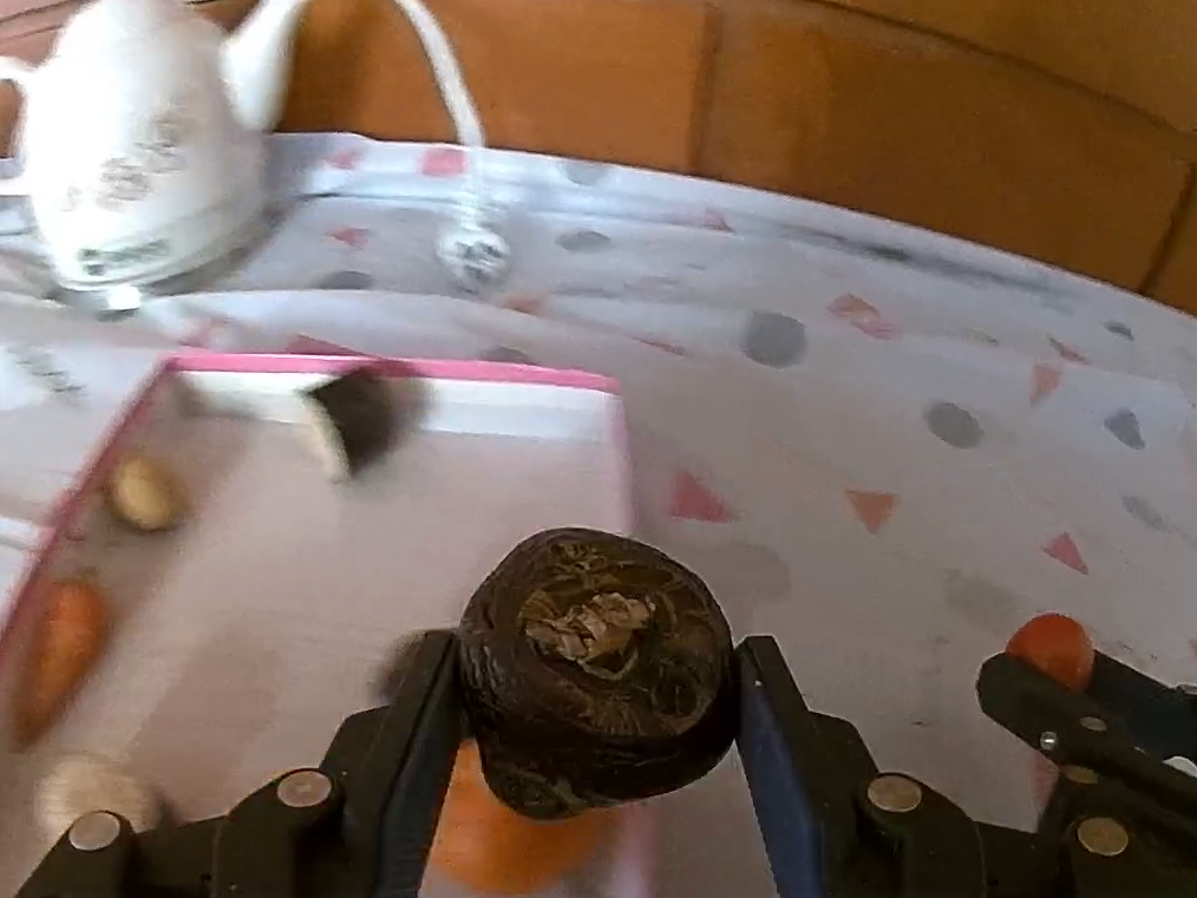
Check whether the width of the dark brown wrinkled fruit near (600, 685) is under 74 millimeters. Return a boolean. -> true
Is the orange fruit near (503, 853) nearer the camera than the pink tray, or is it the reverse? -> The orange fruit is nearer.
